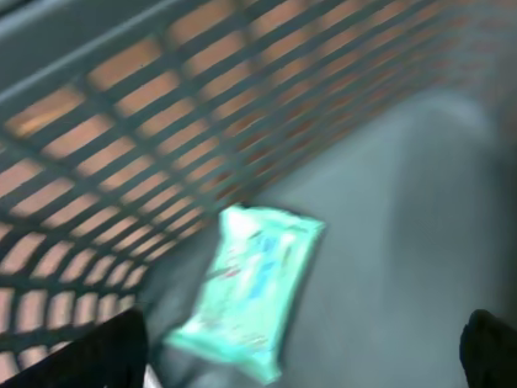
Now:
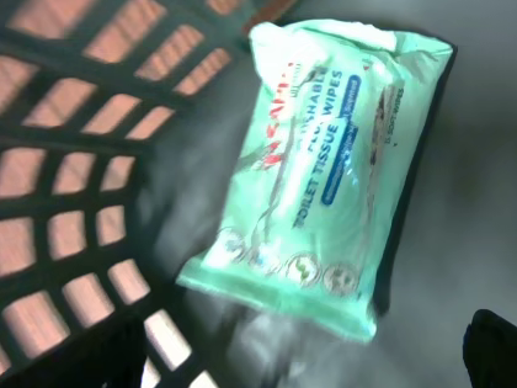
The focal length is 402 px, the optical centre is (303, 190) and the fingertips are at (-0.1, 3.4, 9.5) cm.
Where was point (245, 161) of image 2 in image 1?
[212, 275]
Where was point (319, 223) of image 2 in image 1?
[251, 309]
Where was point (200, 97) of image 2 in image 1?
[188, 240]
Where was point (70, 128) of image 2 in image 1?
[115, 246]
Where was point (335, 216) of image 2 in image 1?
[261, 305]
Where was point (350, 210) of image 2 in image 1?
[268, 303]
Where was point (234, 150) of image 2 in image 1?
[202, 271]
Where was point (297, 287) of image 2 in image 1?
[235, 345]
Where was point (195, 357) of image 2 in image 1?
out of view
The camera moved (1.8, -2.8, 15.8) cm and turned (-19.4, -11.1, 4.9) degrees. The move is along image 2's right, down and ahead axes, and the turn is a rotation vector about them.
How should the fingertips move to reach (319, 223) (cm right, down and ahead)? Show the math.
Match in image 1: (251, 309)
Lens distortion: small
Corrected for the turn = (251, 309) rotated by (19.4, 11.1, -4.9) degrees = (335, 170)
Disparity in y = 170 - 223 = -53 px
Pixels from centre = 170 - 190 = -20 px
Depth = (focal length * move down - pixels from centre * move ahead) / disparity = (402 * (-2.8) - (-20) * 15.8) / (-53) = (-1125.6 - (-316)) / (-53) = -809.6 / (-53) = 15.3 cm
Right of the camera = (x - centre x) * depth / focal length = (319 - 303) * 15.3 / 402 = 0.6 cm
Down from the camera = (y - centre y) * depth / focal length = (223 - 190) * 15.3 / 402 = 1.3 cm
From the fingertips = (right, down, depth) - fingertips = (0.6, 1.3, 15.3) - (-0.1, 3.4, 9.5) = (0.7, -2.1, 5.8) cm
Is that point where the fingertips would close? no
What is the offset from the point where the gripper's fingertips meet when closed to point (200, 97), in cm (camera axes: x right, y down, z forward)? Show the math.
Match in image 1: (188, 240)
Lens distortion: small
Corrected for the turn = (188, 240) rotated by (19.4, 11.1, -4.9) degrees = (267, 109)
Disparity in x = 267 - 200 = 67 px
Pixels from centre = 267 - 303 = -36 px
Depth = (focal length * move right - pixels from centre * move ahead) / disparity = (402 * 1.8 - (-36) * 15.8) / 67 = (723.6 - (-568.8)) / 67 = 1292.4 / 67 = 19.3 cm
Right of the camera = (x - centre x) * depth / focal length = (200 - 303) * 19.3 / 402 = -4.9 cm
Down from the camera = (y - centre y) * depth / focal length = (97 - 190) * 19.3 / 402 = -4.5 cm
From the fingertips = (right, down, depth) - fingertips = (-4.9, -4.5, 19.3) - (-0.1, 3.4, 9.5) = (-4.8, -7.9, 9.8) cm
Is that point where the fingertips would close? no
